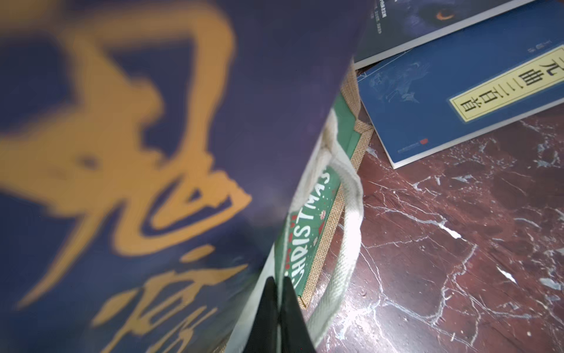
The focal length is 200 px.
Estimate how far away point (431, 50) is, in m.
0.237
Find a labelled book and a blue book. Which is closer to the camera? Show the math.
Labelled book: pixel (406, 23), depth ≈ 24.5 cm
Blue book: pixel (482, 77), depth ≈ 21.0 cm
Depths: 21.0 < 24.5
Closer: blue book
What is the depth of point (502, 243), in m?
0.198
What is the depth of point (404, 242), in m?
0.236
